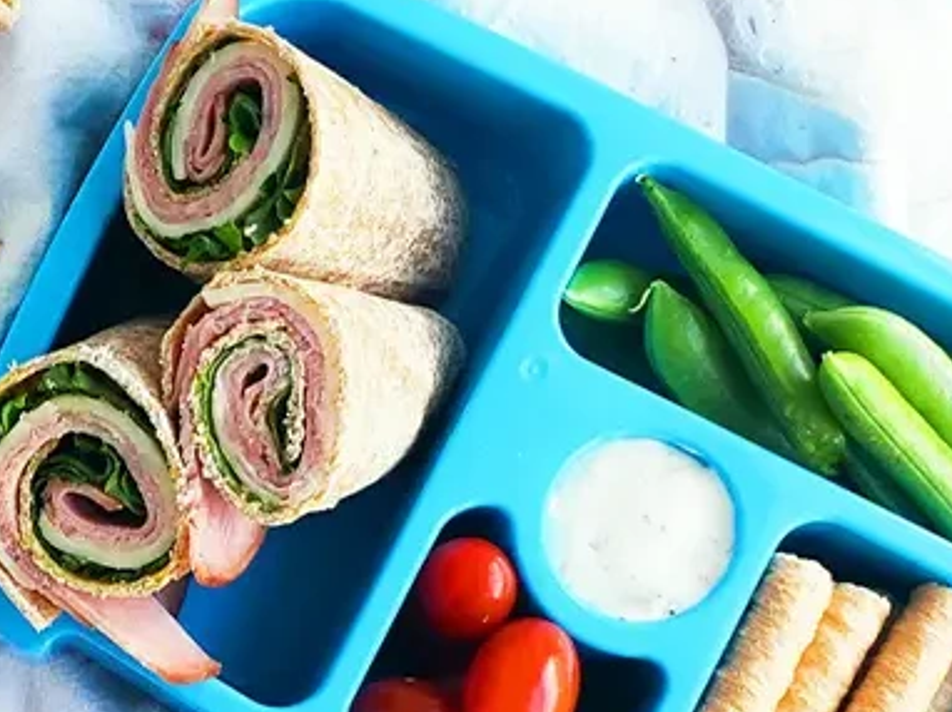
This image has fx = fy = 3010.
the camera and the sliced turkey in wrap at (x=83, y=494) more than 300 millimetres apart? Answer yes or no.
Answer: yes
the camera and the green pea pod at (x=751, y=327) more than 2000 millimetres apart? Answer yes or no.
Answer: no
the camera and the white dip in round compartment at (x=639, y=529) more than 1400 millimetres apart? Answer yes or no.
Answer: no
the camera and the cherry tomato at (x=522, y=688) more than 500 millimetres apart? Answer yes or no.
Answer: yes
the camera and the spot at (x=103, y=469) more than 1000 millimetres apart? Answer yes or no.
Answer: no
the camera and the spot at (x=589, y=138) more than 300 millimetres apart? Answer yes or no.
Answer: yes
